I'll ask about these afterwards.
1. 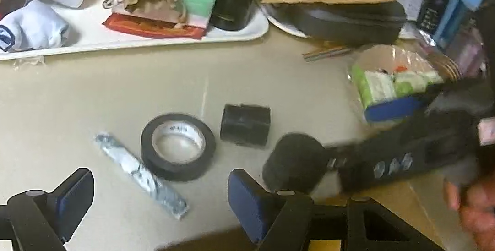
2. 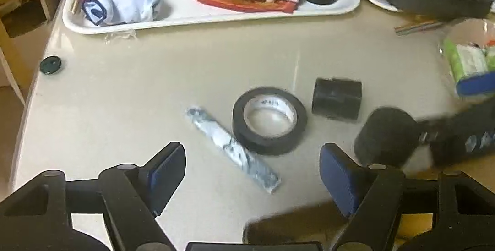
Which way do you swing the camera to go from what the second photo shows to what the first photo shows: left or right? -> Right.
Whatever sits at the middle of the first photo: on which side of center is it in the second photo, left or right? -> Right.
